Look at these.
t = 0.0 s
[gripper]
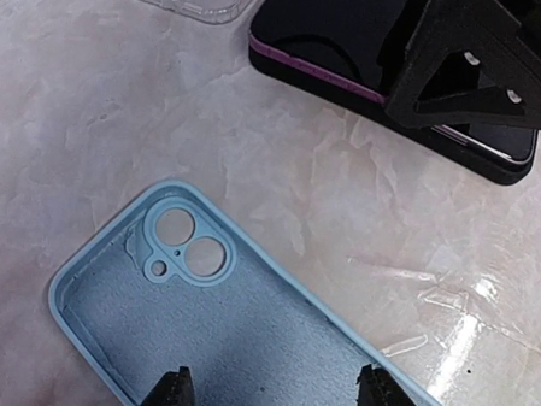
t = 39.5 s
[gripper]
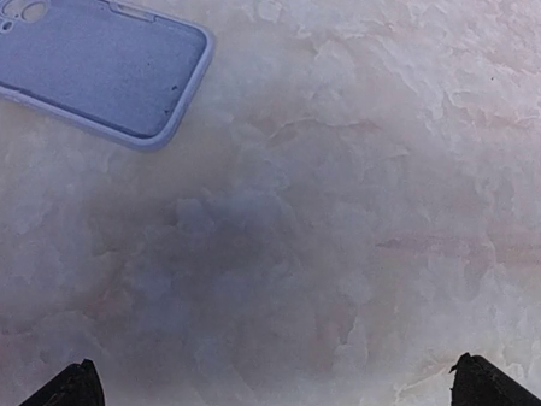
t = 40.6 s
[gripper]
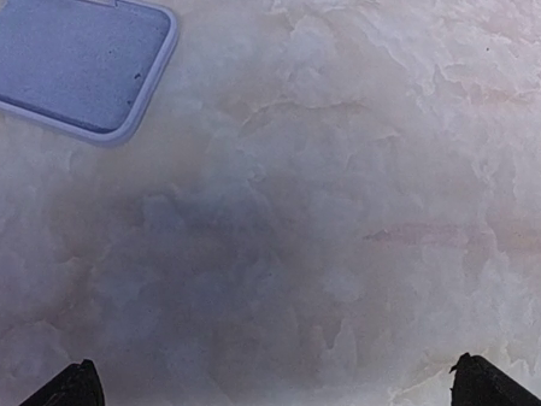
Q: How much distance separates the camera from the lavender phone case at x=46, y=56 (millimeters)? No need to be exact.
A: 183 millimetres.
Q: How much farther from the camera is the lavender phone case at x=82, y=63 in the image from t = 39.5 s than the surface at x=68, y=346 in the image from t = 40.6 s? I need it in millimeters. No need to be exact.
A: 48 millimetres.
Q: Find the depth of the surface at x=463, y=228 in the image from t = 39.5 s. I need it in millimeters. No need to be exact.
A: 210 millimetres.
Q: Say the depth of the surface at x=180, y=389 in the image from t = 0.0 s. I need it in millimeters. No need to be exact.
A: 90 millimetres.
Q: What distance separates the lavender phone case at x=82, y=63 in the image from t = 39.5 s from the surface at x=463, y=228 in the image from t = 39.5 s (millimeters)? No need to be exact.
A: 220 millimetres.
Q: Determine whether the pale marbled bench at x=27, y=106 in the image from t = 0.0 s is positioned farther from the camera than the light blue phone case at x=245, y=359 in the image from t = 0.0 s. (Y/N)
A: Y.
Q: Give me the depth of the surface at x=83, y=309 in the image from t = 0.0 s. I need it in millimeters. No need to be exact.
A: 153 millimetres.
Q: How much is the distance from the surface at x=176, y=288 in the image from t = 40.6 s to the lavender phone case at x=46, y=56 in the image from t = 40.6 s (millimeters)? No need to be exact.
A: 130 millimetres.
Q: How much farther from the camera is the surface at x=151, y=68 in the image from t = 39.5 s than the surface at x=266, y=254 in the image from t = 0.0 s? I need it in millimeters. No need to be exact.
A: 49 millimetres.
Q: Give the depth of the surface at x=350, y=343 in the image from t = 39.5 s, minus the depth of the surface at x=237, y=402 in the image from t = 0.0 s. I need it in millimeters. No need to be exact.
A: 41 millimetres.
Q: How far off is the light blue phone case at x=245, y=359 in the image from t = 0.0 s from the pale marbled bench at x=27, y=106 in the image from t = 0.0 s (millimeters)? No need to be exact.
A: 159 millimetres.
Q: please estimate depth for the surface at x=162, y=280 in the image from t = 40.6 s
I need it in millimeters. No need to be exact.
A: 168 millimetres.
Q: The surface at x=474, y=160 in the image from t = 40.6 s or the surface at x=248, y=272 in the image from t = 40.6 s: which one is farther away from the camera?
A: The surface at x=474, y=160 in the image from t = 40.6 s.
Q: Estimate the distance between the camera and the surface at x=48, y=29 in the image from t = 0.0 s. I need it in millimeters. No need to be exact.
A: 207 millimetres.
